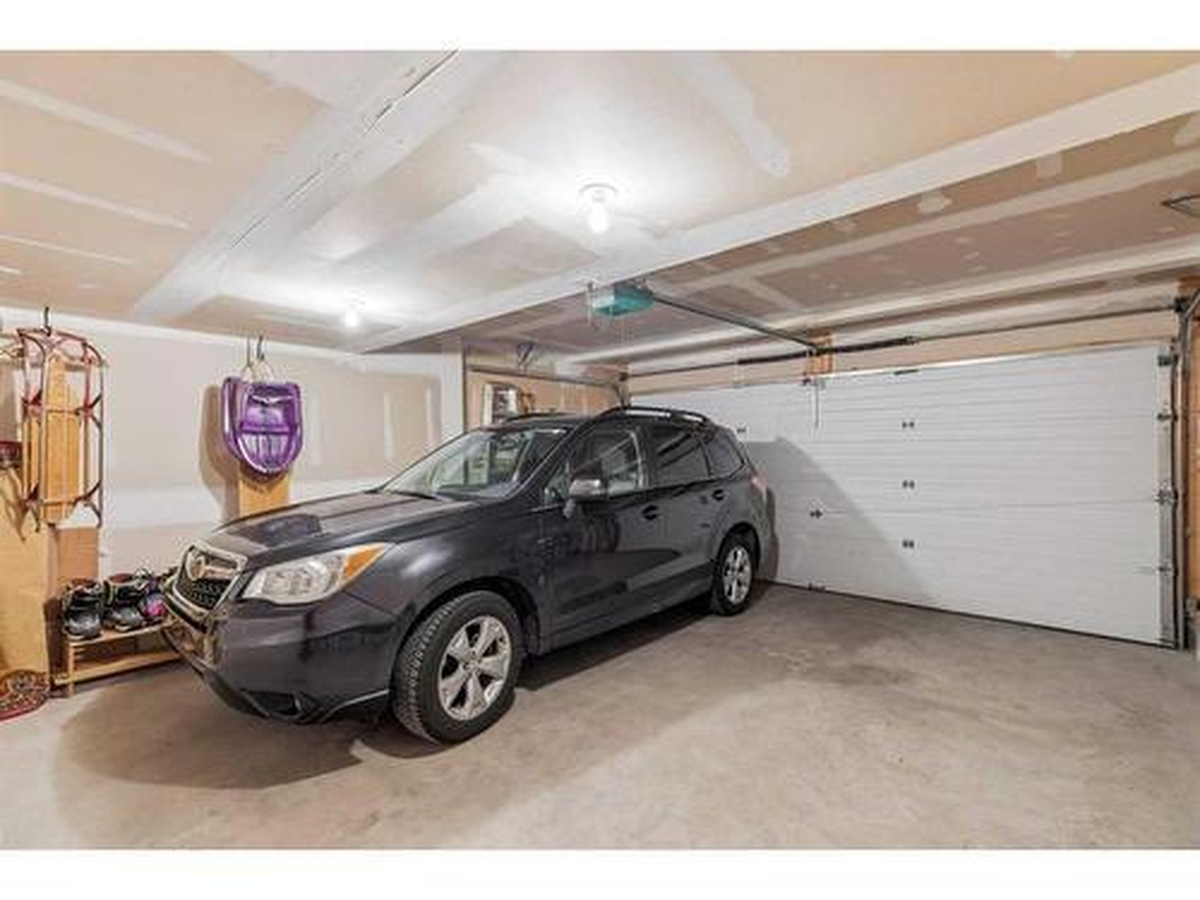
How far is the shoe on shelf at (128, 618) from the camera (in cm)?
333.4
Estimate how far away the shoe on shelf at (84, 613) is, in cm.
318.0
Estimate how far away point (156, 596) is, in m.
3.432
